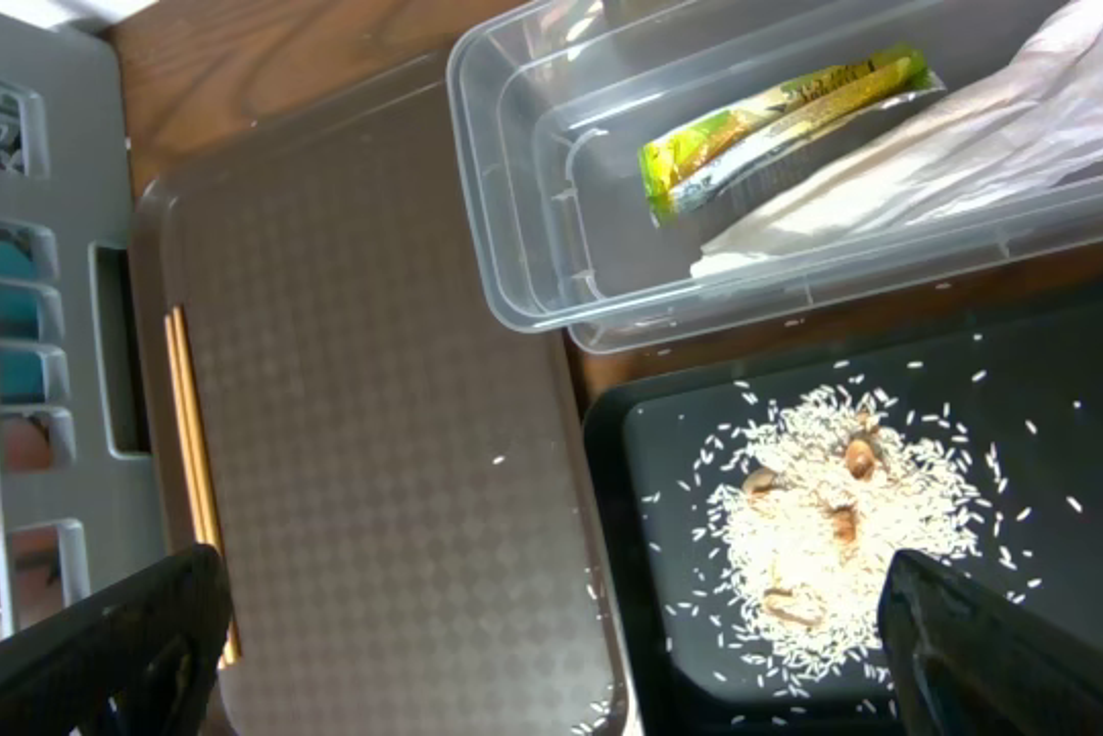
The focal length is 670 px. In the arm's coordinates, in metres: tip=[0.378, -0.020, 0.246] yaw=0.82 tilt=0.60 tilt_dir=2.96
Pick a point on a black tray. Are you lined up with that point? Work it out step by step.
Black tray: pixel (1097, 346)
Spot straight below the gripper: (720, 467)
Error right in the image ≈ 0.157 m
Error up in the image ≈ 0.056 m
Image right, in the arm's axes = (cos(yaw), sin(yaw)) = (cos(0.82), sin(0.82)) = (0.682, 0.731)
Image up, in the arm's axes = (-sin(yaw), cos(yaw)) = (-0.731, 0.682)
Move = error right × image right + error up × image up = 0.157 × (0.682, 0.731) + 0.056 × (-0.731, 0.682) = (0.066, 0.153) m
New position = tip + move = (0.378, -0.020) + (0.066, 0.153) = (0.444, 0.133) m
Length of the move = √(0.066² + 0.153²) = 0.167 m
Lined up (within 0.02 m)? 0.167 ≥ 0.02, so no
